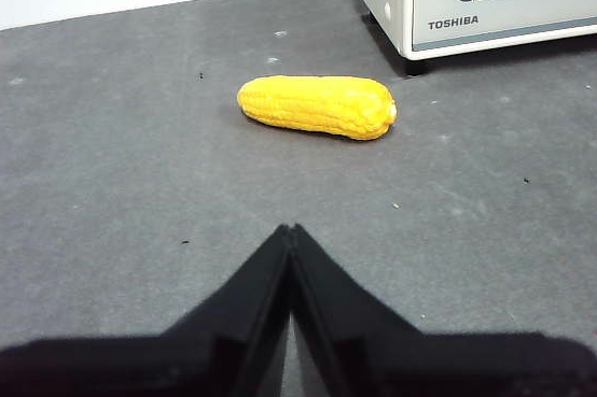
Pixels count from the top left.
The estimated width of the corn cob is 4.2cm.
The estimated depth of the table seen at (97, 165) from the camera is 38.3cm.
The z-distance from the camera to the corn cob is 35.9cm.
